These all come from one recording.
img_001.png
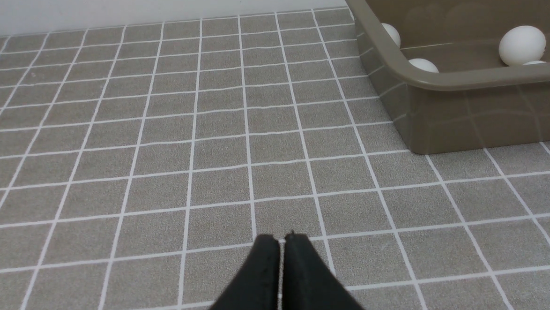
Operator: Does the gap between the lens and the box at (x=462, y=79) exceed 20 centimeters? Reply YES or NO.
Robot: YES
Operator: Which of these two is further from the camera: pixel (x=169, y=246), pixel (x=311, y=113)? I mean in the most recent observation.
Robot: pixel (x=311, y=113)
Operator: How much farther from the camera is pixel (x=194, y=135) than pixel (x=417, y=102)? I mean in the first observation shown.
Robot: 7.4 centimeters
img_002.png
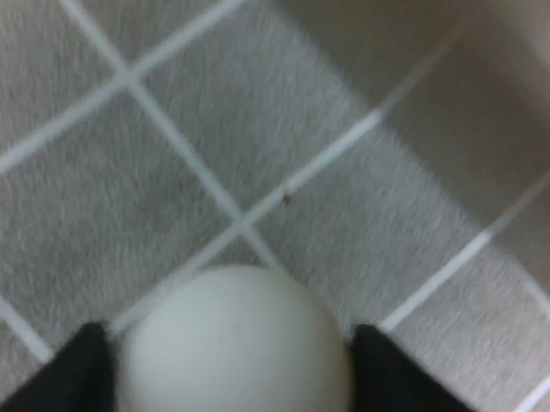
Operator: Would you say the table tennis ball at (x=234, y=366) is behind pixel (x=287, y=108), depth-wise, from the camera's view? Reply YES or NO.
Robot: NO
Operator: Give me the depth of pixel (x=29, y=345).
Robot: 11.5 centimeters
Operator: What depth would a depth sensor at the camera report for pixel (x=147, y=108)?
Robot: 12.4 centimeters
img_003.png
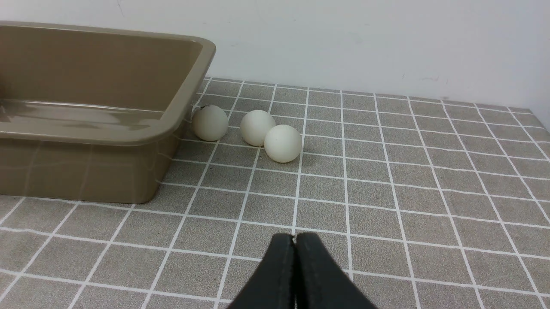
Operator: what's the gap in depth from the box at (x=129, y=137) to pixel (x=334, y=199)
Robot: 10.0 centimeters
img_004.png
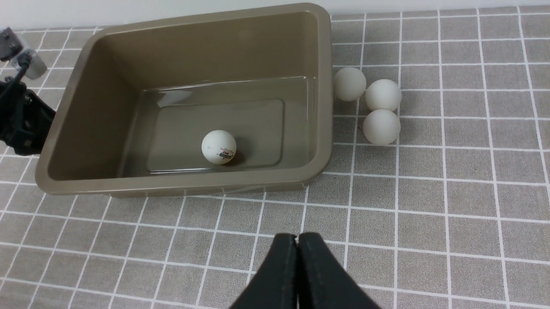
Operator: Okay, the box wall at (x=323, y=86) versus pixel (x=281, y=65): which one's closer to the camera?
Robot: the box wall at (x=323, y=86)
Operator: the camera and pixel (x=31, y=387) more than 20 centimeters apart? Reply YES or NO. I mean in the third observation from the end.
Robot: NO
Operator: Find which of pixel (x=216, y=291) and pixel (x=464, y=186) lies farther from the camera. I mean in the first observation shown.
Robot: pixel (x=464, y=186)
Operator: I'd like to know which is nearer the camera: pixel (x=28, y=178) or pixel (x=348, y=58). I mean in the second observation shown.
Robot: pixel (x=28, y=178)
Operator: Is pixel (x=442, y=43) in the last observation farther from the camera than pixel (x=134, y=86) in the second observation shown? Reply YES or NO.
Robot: YES
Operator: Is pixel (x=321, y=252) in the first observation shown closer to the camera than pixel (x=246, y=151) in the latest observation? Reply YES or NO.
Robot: YES
